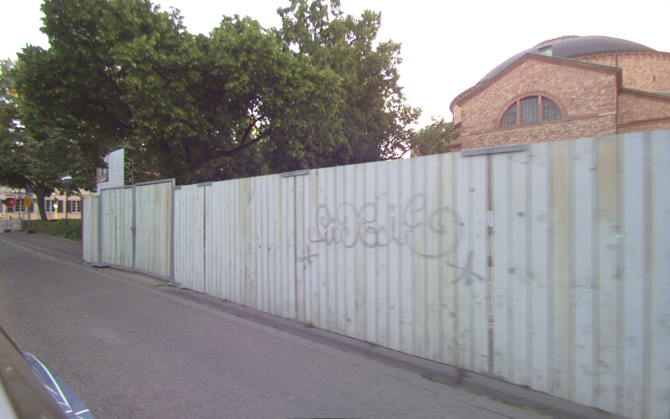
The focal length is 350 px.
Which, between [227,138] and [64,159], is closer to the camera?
[227,138]

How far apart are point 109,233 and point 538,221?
10473mm

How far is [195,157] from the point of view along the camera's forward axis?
50.7 ft

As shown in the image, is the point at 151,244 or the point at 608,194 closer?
the point at 608,194

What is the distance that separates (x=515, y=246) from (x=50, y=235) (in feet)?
102

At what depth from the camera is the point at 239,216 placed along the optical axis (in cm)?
562

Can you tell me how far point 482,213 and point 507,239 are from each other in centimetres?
30

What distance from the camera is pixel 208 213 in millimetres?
6279

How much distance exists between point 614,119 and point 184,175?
138 ft

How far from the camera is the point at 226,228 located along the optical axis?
585 centimetres

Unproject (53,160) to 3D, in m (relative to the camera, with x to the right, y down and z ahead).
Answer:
(-19.66, -3.29, 24.81)

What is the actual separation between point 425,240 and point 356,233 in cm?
84

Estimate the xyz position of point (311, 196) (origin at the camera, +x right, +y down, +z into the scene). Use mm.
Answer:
(-235, -144, 4501)

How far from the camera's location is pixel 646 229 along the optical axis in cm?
241

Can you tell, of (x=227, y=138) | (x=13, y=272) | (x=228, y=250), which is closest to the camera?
(x=228, y=250)

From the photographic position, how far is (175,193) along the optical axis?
721 cm

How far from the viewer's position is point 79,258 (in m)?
12.1

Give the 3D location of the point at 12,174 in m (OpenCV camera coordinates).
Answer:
(-28.08, -2.93, 30.83)

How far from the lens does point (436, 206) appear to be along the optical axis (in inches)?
135

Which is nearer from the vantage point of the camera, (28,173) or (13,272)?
(13,272)

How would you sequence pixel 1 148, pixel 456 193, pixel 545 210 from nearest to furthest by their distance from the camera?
pixel 545 210 < pixel 456 193 < pixel 1 148

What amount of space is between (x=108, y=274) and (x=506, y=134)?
44329 mm

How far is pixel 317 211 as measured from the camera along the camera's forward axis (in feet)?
14.5
